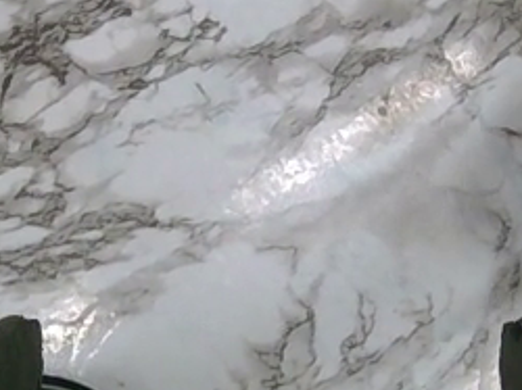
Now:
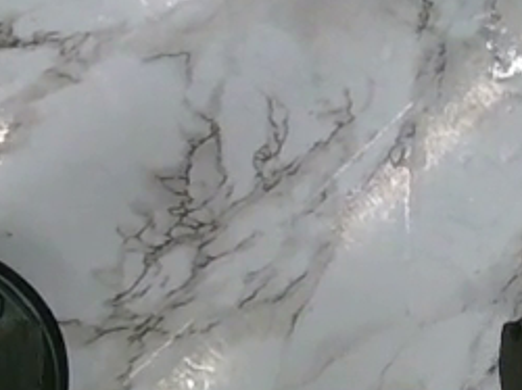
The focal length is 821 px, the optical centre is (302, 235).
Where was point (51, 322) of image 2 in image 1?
out of view
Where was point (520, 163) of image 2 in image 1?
out of view
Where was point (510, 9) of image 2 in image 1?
out of view
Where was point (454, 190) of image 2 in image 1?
out of view
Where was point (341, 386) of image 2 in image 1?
out of view
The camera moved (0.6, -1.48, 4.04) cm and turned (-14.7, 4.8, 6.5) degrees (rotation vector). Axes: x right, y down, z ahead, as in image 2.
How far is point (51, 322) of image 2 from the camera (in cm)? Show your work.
Same point in image 1: out of view, so can't triangulate
Depth by eye ≈ 27.3 cm
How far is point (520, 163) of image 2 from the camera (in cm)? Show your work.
Same point in image 1: out of view, so can't triangulate
Depth by eye ≈ 35.3 cm
